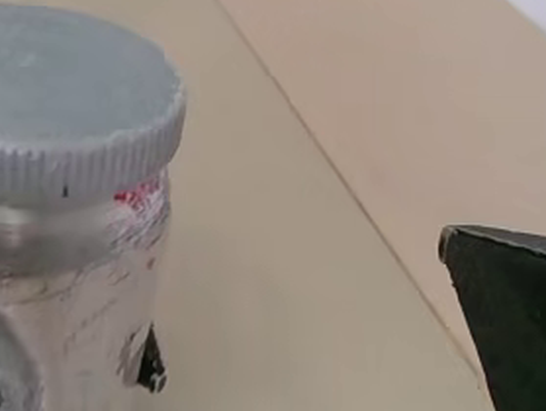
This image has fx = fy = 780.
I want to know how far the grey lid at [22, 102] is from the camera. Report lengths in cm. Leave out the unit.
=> 11.7
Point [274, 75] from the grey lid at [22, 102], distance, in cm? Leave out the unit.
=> 43.9
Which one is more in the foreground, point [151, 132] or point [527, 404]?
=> point [527, 404]
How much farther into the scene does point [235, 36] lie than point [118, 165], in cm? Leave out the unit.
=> 46.3
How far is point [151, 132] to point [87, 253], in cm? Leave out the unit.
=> 2.2
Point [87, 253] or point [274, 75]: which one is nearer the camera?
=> point [87, 253]
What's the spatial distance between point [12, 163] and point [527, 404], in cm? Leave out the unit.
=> 7.3
